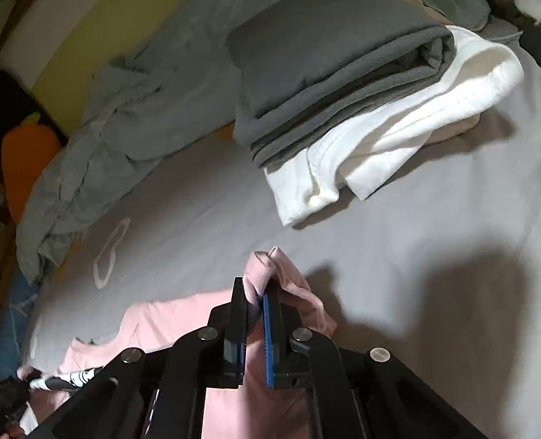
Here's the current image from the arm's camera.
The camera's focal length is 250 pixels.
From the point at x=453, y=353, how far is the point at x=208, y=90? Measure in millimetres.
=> 400 millimetres.
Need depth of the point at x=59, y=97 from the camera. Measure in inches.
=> 24.9 inches.
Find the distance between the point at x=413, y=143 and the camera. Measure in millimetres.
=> 128 millimetres.
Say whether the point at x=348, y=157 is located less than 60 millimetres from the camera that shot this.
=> No.
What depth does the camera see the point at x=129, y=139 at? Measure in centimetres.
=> 39.9 centimetres.
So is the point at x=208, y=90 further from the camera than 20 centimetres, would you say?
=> Yes.
